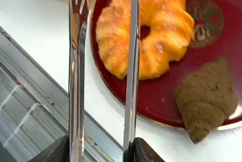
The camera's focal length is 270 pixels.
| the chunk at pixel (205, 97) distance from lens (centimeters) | 30.9 |
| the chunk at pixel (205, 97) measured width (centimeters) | 7.0 |
